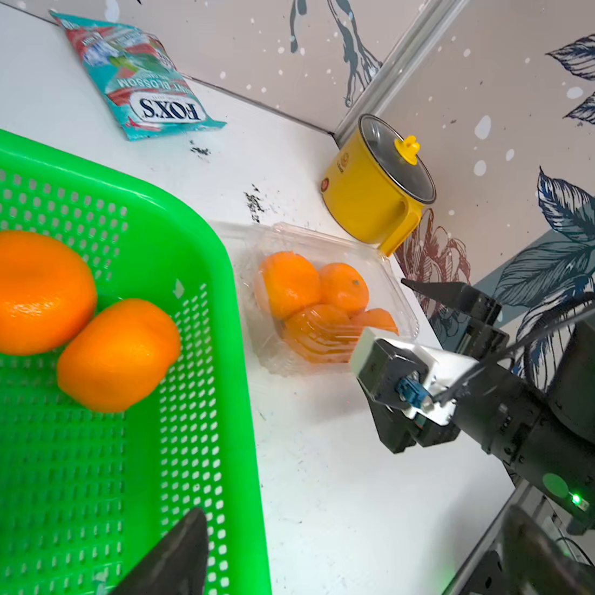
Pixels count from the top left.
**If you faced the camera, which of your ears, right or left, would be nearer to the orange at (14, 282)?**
right

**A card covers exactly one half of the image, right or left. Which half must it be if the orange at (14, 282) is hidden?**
left

